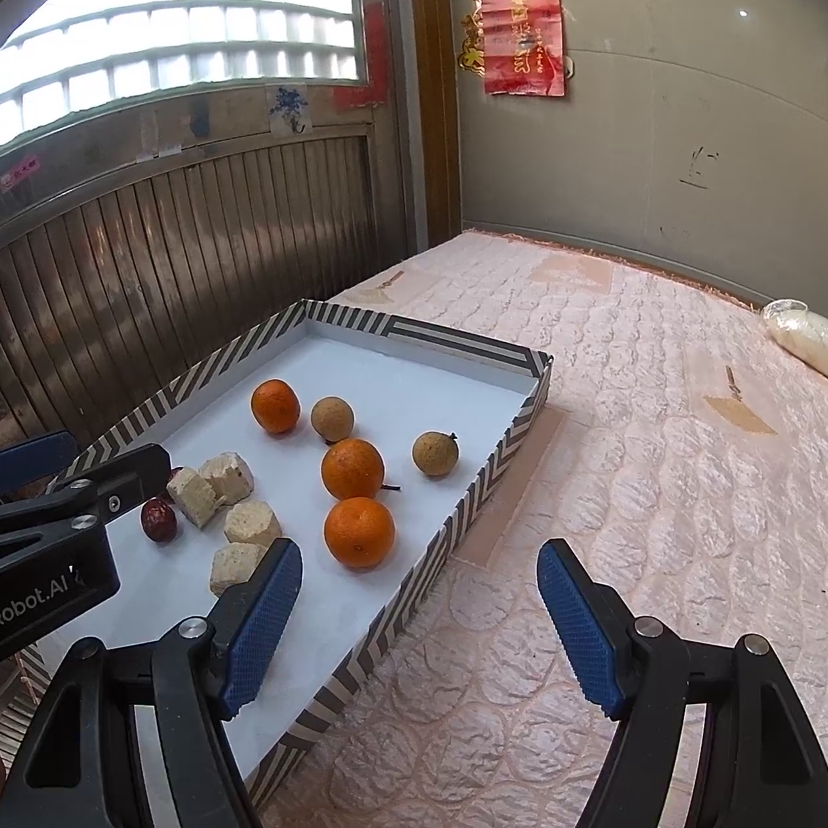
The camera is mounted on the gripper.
How wide is the small round brownish fruit seen at <433, 453>, for grasping purposes in cm?
It measures about 2.4 cm.

At what distance from the camera does the small round brownish fruit seen at <433, 453> appear in cm?
Depth: 20.7 cm.

